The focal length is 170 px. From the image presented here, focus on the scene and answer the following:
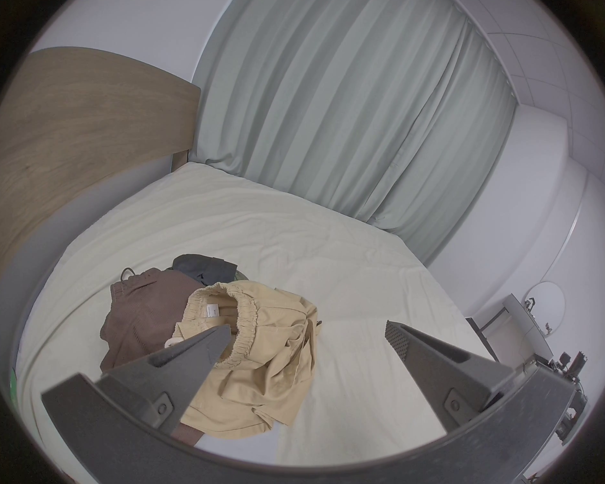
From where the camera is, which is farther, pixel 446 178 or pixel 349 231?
pixel 446 178

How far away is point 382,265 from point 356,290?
1.203ft

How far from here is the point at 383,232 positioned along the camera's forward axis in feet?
4.839

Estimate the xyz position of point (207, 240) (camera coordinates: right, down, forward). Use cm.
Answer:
(-29.1, -0.5, 47.3)

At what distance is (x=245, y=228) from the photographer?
605 mm

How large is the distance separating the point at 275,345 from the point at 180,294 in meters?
0.200

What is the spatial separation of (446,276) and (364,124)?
1924 millimetres

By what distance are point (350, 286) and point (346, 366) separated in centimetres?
30.1

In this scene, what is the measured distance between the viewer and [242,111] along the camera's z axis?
2.699 feet

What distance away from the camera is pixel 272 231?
0.673 meters

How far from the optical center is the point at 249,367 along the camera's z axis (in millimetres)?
193

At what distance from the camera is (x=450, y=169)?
3.910 feet

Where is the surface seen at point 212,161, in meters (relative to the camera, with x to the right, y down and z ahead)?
(-0.589, -0.527, 0.951)

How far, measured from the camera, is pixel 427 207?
142.2 cm

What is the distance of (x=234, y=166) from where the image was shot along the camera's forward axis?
1041 mm

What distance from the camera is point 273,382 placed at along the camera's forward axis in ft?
0.662

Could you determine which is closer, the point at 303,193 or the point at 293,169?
the point at 293,169

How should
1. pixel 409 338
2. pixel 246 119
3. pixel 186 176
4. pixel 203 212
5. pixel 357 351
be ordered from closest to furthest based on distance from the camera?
1. pixel 409 338
2. pixel 357 351
3. pixel 203 212
4. pixel 186 176
5. pixel 246 119

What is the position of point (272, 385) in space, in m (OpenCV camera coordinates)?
(-0.044, 0.210, 0.195)

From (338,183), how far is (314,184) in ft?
0.608

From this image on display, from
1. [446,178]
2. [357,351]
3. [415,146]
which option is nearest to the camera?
[357,351]

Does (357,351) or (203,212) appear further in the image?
(203,212)

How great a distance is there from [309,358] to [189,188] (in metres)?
0.794
